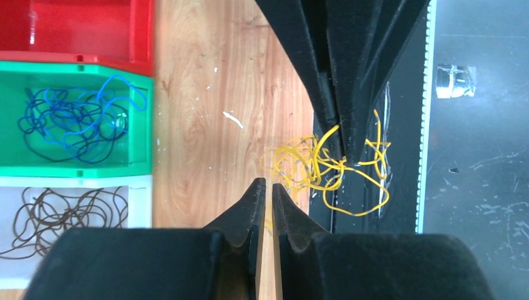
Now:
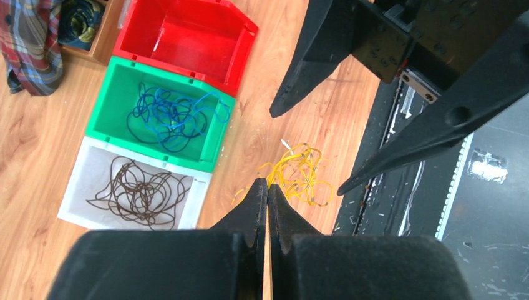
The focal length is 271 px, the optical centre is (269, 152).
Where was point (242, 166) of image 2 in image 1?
[187, 156]
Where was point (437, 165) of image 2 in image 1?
[404, 94]
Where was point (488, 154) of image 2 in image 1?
[454, 67]
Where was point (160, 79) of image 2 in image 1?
[42, 77]
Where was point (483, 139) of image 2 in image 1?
[444, 52]
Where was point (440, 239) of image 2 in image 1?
[425, 173]
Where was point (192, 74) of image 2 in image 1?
[79, 58]
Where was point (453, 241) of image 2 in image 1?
[438, 171]
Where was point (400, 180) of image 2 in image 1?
[368, 122]
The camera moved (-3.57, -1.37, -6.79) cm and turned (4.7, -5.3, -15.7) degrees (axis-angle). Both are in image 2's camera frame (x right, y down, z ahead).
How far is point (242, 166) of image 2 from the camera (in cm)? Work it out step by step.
In image 1: (187, 156)
Lens distortion: small
Corrected for the turn = (187, 156) rotated by (-4.7, 5.3, 15.7) degrees = (212, 159)
Shift in x = 212 − 242 = -30 px
Pixels from centre = 212 − 269 = -57 px
Depth = (focal length × move right − pixels from centre × move ahead) / shift = (271 × (-3.57) − (-57) × (-6.79)) / (-30) = (-967.47 − 387.03) / (-30) = -1354.5 / (-30) = 45.1 cm
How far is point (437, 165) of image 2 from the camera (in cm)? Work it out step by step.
In image 1: (404, 94)
Lens distortion: small
Corrected for the turn = (404, 94) rotated by (-4.7, 5.3, 15.7) degrees = (444, 158)
Shift in x = 444 − 437 = 7 px, too small to triangulate
Estimated depth ≈ 43.0 cm
